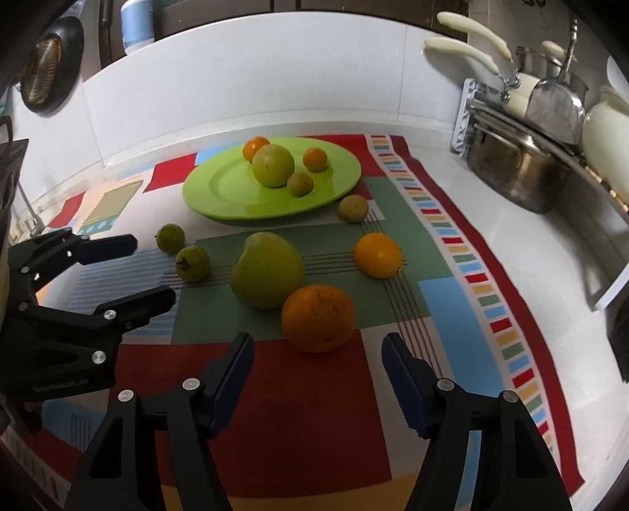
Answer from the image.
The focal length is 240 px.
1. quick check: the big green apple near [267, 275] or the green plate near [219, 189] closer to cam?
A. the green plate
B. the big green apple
B
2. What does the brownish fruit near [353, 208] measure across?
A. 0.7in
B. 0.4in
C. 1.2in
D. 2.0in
C
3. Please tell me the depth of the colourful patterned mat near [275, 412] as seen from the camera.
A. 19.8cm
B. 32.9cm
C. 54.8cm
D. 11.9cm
D
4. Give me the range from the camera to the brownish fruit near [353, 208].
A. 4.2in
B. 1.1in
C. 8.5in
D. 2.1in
C
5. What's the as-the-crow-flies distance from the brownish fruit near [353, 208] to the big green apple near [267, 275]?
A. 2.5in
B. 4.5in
B
